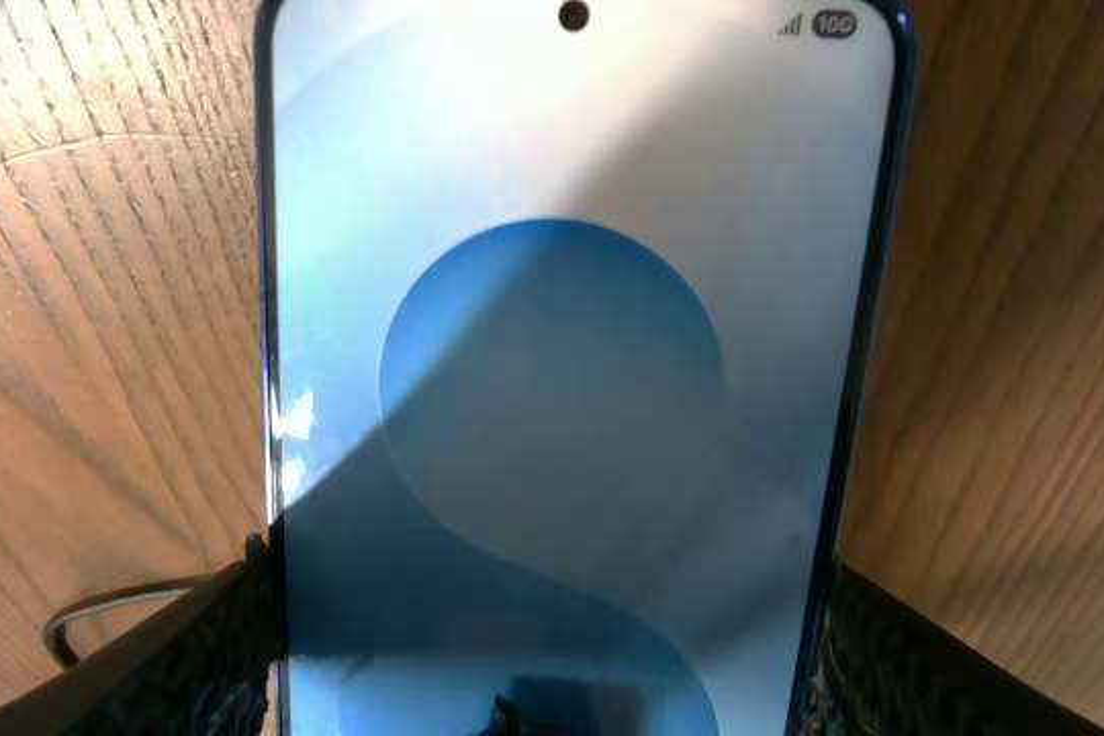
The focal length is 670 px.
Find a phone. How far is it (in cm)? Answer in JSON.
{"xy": [581, 176], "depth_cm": 7.1}
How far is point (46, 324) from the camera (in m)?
0.170
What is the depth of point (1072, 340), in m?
0.158
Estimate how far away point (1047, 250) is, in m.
0.145
